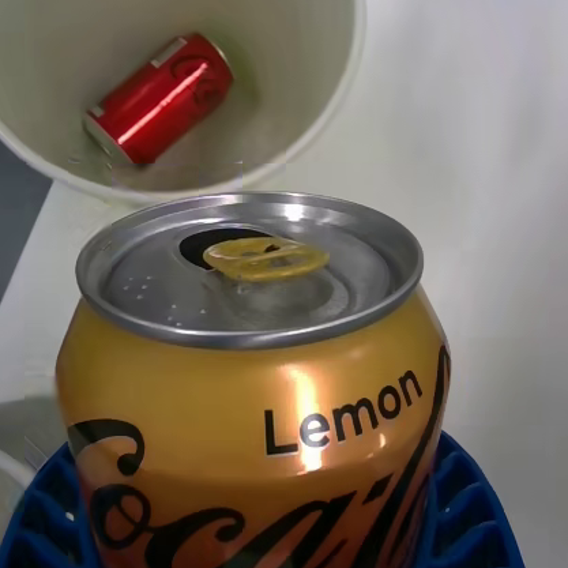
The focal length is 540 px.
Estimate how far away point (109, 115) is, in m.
0.41
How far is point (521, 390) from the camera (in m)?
0.51
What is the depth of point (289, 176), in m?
0.51
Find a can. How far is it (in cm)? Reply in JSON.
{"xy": [183, 82], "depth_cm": 42.5}
